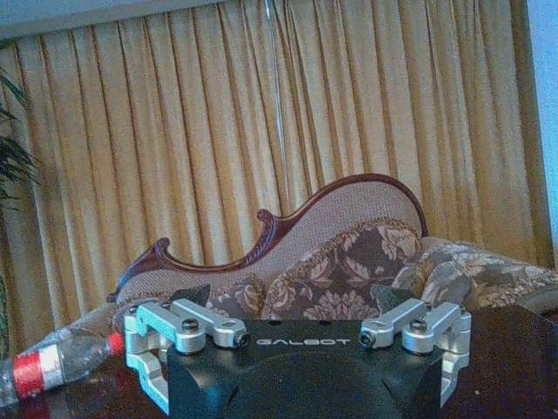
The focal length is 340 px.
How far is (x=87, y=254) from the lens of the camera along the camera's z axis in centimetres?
238.3

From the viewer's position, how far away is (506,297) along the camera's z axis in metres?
0.881

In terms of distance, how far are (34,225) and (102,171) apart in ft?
2.050

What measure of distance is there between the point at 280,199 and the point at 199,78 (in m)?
0.977

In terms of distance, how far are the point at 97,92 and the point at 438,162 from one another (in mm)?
2365

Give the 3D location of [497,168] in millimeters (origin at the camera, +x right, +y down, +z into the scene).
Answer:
(1480, -294, 2259)

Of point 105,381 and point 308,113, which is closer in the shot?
point 105,381

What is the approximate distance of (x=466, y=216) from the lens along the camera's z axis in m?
2.255

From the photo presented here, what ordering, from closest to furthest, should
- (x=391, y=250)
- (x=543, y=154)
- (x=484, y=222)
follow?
1. (x=391, y=250)
2. (x=543, y=154)
3. (x=484, y=222)

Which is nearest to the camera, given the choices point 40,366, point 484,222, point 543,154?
point 40,366

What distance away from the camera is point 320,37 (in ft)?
7.396

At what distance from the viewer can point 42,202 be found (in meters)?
2.370

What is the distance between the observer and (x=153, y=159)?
2.316 meters

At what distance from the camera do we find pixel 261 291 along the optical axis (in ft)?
5.259

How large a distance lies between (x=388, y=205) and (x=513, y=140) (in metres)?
1.202

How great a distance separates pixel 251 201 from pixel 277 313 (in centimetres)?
98.9

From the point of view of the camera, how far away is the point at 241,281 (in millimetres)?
1620

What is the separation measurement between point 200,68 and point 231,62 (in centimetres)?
20.9

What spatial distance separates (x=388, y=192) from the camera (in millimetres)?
1720

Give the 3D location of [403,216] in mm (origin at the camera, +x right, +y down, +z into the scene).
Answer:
(629, 24, 1679)

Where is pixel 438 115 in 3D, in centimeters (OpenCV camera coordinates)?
(108.9, -64.2, 226.1)

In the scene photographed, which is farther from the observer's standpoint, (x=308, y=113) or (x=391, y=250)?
(x=308, y=113)

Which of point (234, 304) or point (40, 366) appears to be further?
point (234, 304)
